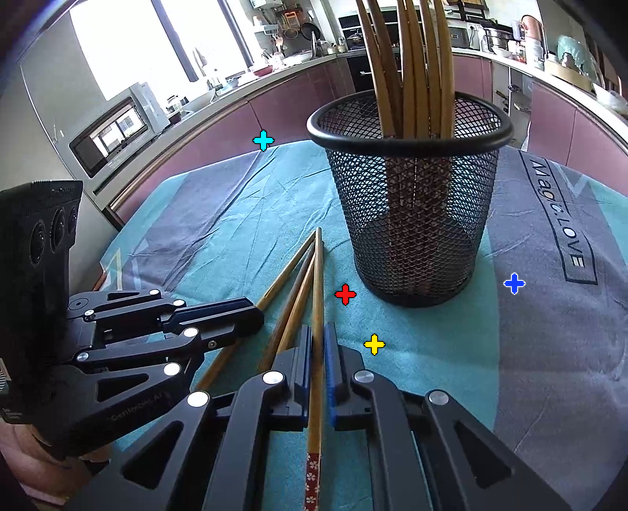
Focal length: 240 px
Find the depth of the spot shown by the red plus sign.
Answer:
Close to 14.9 cm.
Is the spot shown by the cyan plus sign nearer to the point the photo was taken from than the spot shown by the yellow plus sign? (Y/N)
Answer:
N
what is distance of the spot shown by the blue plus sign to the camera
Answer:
Around 11.5 cm.
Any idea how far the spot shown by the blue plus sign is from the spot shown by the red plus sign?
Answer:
Roughly 11.3 cm.
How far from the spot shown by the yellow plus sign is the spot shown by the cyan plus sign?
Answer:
I get 112.1 cm.
